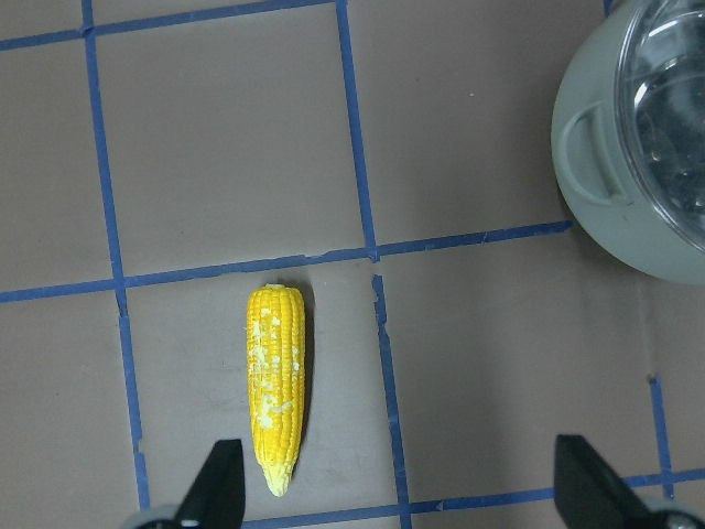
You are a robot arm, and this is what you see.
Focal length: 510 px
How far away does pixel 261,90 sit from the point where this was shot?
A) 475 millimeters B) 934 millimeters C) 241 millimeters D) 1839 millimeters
A)
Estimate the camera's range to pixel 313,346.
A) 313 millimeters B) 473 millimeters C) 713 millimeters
B)
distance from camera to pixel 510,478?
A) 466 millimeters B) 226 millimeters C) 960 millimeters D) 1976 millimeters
A)
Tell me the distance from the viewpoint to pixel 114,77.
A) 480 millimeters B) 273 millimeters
A)
